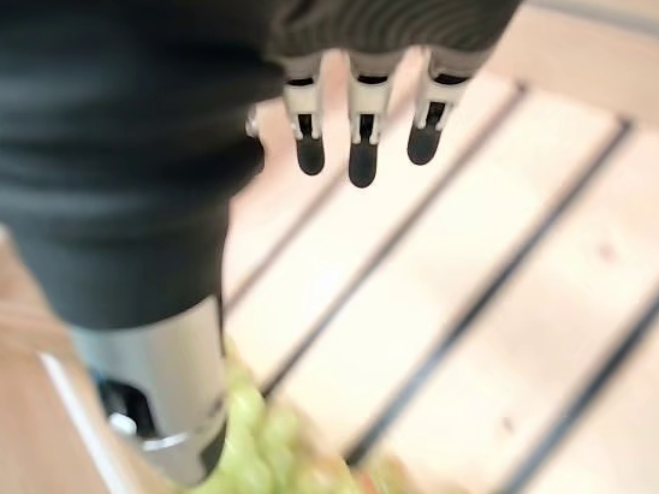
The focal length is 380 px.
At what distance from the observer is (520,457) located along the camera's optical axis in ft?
0.673

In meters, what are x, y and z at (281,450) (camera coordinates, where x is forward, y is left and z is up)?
(0.207, 0.027, -0.114)

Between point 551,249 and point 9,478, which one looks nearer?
point 9,478

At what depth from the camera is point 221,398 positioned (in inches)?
3.08

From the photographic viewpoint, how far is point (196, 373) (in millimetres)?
67

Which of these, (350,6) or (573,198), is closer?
(350,6)

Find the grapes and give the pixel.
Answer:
(296, 484)

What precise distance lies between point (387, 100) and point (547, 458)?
0.201m

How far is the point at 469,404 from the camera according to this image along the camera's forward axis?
0.220 meters

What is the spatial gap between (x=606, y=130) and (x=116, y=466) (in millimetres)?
364

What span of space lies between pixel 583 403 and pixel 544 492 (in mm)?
51

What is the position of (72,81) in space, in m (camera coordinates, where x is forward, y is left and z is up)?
(0.038, 0.026, 0.017)

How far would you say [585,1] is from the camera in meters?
0.225

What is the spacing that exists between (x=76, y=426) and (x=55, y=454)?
0.025m

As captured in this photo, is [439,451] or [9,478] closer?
[9,478]

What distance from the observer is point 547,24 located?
0.803ft

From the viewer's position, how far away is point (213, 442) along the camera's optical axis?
8.0cm

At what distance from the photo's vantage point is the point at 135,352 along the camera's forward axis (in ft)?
0.191
